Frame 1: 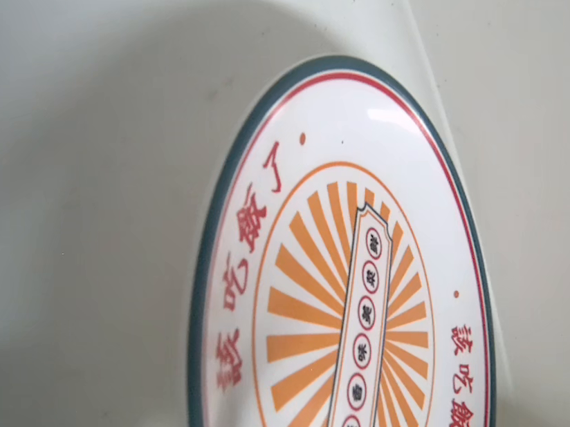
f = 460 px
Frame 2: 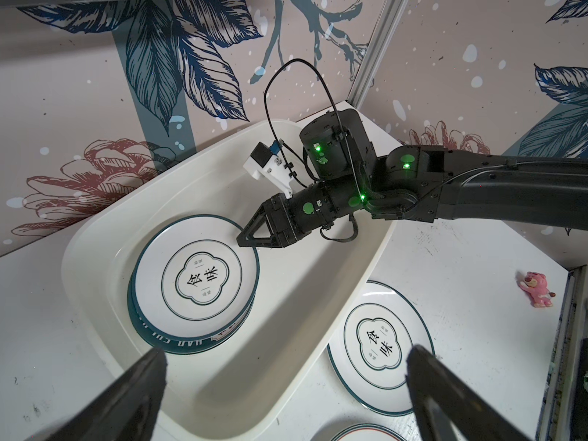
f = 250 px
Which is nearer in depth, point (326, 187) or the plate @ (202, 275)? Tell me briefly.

Point (326, 187) sits closer.

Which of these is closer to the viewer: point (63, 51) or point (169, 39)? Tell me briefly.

point (63, 51)

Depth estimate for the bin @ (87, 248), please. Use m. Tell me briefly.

Maybe 0.313 meters.

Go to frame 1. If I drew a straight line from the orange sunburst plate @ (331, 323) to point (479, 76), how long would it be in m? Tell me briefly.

Somewhere around 0.127 meters.

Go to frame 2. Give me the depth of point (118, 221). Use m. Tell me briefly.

That's 0.345 meters.

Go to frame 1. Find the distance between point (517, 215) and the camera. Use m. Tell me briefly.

I'd say 0.210 meters.

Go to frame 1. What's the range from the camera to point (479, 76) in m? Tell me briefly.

Point (479, 76) sits about 0.202 meters away.

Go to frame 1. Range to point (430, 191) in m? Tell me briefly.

0.181 meters.

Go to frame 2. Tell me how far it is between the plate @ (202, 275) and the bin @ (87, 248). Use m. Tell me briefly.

Estimated: 0.151 meters.

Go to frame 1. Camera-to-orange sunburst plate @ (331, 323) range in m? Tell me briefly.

About 0.140 meters.

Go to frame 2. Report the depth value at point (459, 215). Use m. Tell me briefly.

It's 0.274 meters away.

